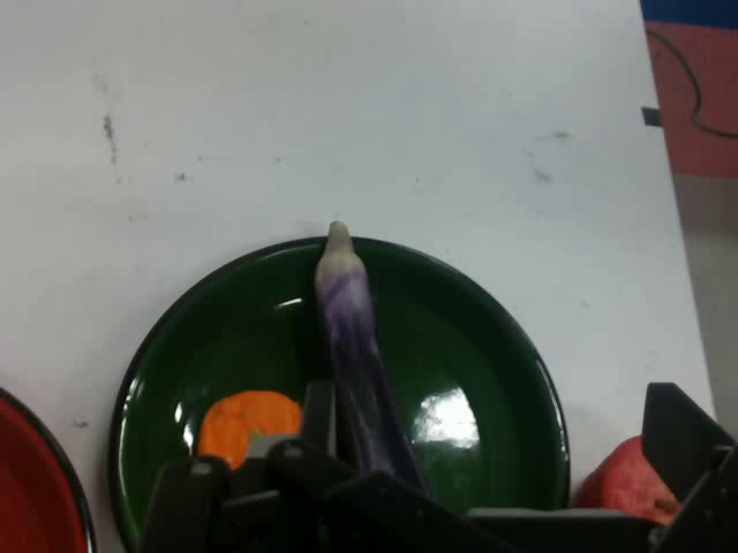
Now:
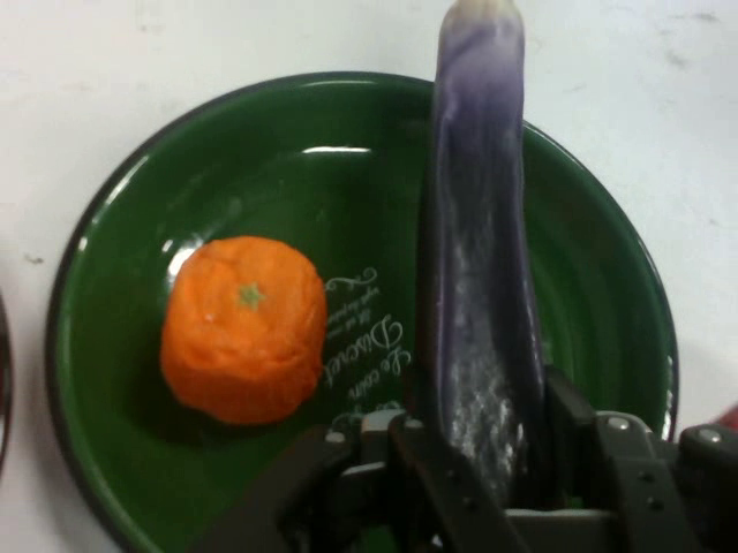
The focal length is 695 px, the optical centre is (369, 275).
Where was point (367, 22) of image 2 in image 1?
[303, 185]
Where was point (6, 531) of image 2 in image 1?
out of view
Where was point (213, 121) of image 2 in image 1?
[203, 299]
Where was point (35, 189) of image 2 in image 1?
[70, 368]
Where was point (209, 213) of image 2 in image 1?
[208, 366]
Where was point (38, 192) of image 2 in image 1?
[73, 370]
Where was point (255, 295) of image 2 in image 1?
[259, 436]
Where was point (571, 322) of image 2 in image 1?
[490, 404]
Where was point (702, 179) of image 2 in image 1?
[573, 271]
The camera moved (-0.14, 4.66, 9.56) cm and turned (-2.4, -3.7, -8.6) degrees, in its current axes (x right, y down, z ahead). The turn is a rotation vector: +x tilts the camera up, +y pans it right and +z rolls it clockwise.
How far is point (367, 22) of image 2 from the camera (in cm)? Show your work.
Match in image 1: (303, 185)
Lens distortion: small
Without the rotation = (303, 185) rotated by (2.4, 3.7, 8.6) degrees = (364, 150)
Disparity in y = 150 - 22 = 128 px
Pixels from centre = 150 - 275 = -125 px
Depth = (focal length × move down - pixels from centre × move ahead) / disparity = (695 × 4.66 - (-125) × 9.56) / 128 = (3238.7 - (-1195)) / 128 = 4433.7 / 128 = 34.6 cm
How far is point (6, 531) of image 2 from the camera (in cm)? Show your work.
Match in image 1: out of view, so can't triangulate
Depth ≈ 23.2 cm
